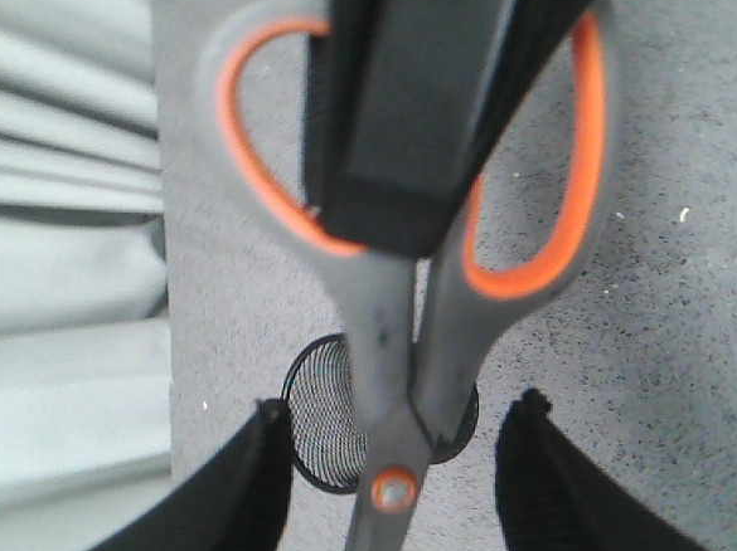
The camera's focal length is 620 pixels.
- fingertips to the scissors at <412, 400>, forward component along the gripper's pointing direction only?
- 13mm
